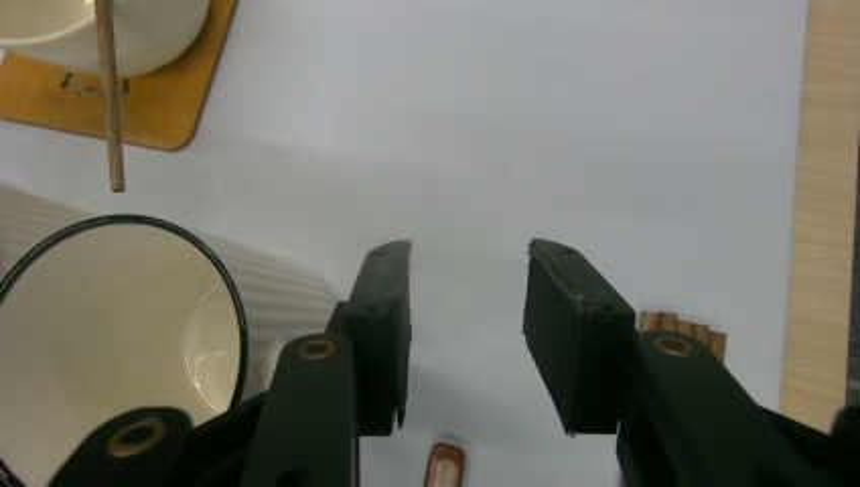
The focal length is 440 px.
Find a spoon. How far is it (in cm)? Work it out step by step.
Position in the image: (447, 467)
Opposite edges: (426, 463), (462, 468)
Span in the image = √((462 − 426)² + (468 − 463)²) = 36 px
Physical span ≈ 1.6 cm
Distance from the camera = focal length × physical span ÷ span in the image = 440 × 1.6 ÷ 36 = 19.6 cm
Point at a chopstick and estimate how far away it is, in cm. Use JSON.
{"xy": [108, 96], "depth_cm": 17.0}
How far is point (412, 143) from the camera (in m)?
0.228
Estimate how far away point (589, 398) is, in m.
0.075
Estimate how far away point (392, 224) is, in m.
0.223
